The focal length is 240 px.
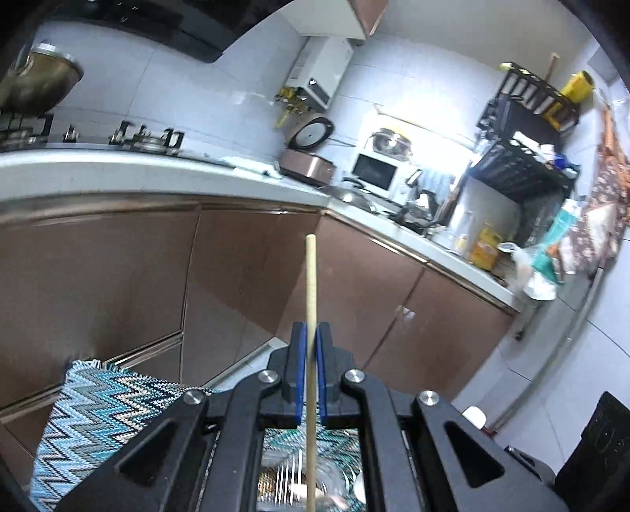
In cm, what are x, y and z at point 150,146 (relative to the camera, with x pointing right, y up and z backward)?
(-39.3, 28.9, -44.0)

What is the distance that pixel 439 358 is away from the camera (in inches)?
32.84

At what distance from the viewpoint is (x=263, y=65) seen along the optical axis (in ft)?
2.845

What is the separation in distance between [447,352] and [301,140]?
4.352ft

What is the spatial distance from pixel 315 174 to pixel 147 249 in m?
1.053

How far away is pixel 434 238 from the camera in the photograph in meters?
1.261

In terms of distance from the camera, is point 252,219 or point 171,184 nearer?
point 171,184

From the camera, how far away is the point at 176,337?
0.502 m

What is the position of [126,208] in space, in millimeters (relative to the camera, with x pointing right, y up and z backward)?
(-269, 82, -269)

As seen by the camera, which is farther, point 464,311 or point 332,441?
point 464,311

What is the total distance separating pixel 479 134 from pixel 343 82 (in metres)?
0.953

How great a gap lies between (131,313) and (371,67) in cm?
181.9

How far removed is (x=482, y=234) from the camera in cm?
108.3

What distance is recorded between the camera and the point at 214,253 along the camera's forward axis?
50.9cm

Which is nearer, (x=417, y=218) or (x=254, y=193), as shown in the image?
(x=254, y=193)

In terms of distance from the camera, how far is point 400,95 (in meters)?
1.191

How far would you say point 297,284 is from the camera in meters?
1.041

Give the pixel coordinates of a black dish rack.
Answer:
(524,158)
